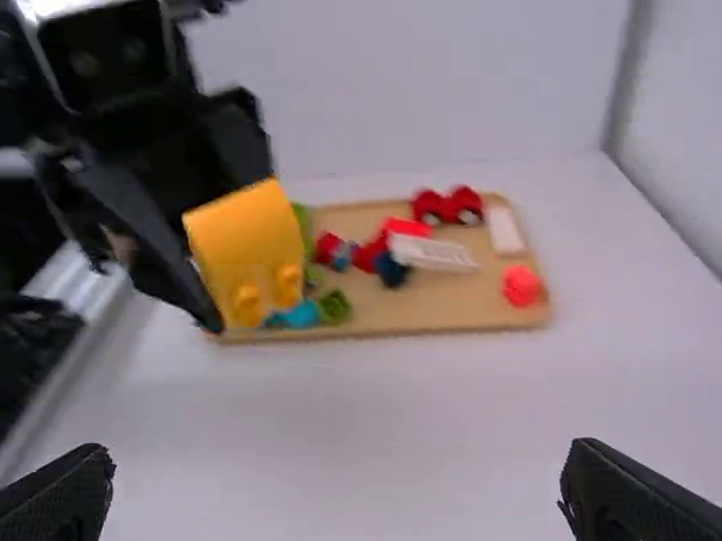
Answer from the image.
left or right from the gripper to the yellow block = left
left or right from the gripper to the wooden tray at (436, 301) = right
axial distance tip to the wooden tray = 39 cm
tool tip to the yellow block along axis = 6 cm
